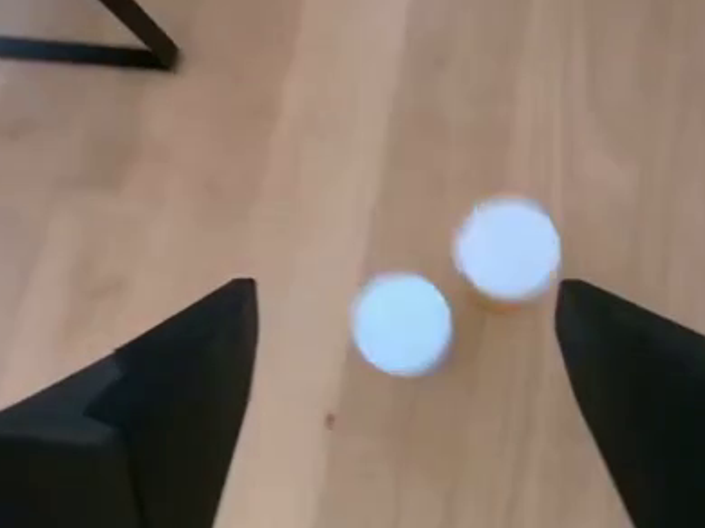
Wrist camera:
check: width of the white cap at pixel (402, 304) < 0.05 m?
Yes
